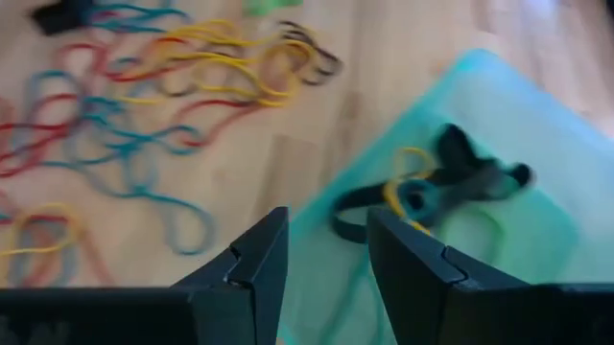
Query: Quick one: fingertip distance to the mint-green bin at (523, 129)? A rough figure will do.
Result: 29 centimetres
